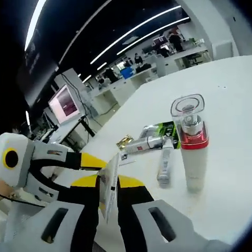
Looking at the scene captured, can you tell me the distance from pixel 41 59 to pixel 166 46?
15.768ft

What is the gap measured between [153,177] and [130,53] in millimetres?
5786

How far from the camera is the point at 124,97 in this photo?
283.4cm

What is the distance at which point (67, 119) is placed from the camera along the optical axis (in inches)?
29.20

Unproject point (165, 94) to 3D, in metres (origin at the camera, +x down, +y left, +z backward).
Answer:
(-0.183, -0.234, -0.608)

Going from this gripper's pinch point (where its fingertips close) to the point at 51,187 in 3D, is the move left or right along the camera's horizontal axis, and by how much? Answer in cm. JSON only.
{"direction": "left", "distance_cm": 9.0}

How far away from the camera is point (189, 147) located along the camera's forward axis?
0.111 m

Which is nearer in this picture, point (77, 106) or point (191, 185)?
point (191, 185)

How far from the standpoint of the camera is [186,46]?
7.720 ft

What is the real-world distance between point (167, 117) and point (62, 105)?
684 mm

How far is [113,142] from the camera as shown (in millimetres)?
474

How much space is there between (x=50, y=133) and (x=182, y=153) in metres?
1.404

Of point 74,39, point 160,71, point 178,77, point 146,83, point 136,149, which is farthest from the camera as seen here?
point 74,39

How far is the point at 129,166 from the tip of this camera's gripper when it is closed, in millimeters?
192

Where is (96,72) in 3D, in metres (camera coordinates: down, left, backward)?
(-2.695, 1.393, -4.938)

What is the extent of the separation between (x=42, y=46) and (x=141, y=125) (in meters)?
0.686

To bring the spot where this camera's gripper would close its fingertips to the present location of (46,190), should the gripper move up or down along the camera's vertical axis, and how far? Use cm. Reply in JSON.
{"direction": "down", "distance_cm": 3.6}

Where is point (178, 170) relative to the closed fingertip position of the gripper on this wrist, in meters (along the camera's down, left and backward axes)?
(0.042, -0.130, -0.089)

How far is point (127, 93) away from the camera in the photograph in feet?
8.915

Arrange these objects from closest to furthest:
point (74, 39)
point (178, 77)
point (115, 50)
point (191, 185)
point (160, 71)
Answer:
point (191, 185), point (178, 77), point (160, 71), point (74, 39), point (115, 50)

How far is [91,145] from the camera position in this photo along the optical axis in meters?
0.565

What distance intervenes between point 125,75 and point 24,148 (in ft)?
9.157

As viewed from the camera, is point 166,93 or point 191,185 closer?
point 191,185

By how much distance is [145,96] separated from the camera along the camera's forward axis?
74.8cm

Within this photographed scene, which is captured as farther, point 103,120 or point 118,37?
point 118,37

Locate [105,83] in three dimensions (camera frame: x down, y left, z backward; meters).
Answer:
(-1.764, 0.789, -4.284)

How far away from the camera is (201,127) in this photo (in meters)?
0.103
